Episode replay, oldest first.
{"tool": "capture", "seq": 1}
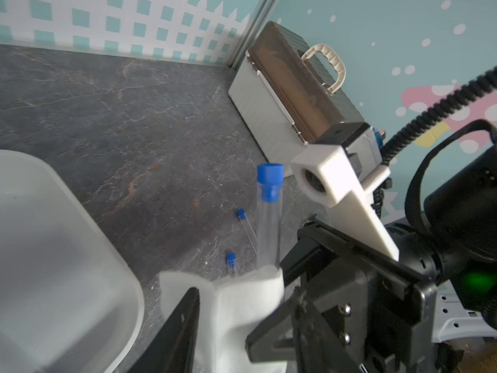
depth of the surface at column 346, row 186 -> Roughly 0.125 m from the viewpoint.
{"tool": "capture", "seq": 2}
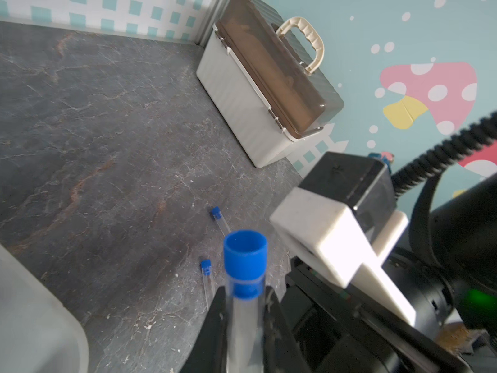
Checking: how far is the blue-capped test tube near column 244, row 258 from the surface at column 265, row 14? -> Roughly 0.518 m in a straight line.
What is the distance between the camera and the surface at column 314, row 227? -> It's roughly 0.081 m from the lens.
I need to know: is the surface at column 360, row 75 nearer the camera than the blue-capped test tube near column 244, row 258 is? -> No
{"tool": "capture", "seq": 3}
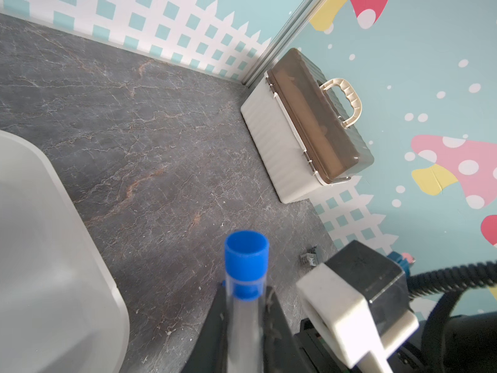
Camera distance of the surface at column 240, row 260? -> It's roughly 0.066 m from the lens.
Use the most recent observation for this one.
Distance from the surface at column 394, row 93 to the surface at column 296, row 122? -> Somewhere around 0.274 m.
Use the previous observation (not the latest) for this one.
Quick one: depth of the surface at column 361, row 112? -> The camera is 0.542 m from the surface at column 361, row 112.
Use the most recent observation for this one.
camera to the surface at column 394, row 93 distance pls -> That's 0.535 m.
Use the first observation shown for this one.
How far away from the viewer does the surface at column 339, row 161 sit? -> Looks like 0.121 m.
